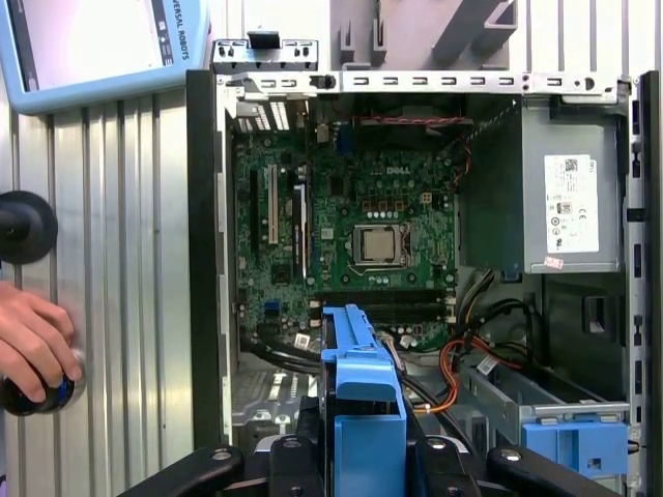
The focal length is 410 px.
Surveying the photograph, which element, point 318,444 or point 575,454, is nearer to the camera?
point 318,444

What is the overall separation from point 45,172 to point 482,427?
551mm

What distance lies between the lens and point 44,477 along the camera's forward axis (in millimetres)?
461

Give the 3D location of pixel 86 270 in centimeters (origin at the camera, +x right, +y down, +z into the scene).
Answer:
(-28.0, 1.9, 46.3)

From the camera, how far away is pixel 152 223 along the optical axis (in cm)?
46.6

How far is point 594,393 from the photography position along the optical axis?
1.162 ft

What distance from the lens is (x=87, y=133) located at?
462 mm

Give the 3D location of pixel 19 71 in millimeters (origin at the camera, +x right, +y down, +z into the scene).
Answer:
(-330, -192, 428)

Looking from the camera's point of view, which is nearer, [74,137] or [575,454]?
[575,454]

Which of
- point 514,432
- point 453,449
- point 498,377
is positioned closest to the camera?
point 453,449

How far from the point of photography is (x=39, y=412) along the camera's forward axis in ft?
1.412

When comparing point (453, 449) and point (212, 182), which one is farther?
point (212, 182)

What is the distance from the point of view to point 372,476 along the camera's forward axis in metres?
0.114

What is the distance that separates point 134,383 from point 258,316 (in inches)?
6.58

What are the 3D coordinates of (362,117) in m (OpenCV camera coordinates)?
(0.024, -0.107, 0.320)

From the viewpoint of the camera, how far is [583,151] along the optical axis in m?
0.324

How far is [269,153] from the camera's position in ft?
1.484

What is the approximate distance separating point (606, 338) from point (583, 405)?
58 mm

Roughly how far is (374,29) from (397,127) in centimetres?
20.1

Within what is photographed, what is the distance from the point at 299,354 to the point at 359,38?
357 mm

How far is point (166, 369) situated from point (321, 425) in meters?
0.399

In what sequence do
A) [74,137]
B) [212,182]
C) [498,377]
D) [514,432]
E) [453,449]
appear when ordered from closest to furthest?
[453,449]
[212,182]
[514,432]
[498,377]
[74,137]

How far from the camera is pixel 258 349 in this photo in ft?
1.359
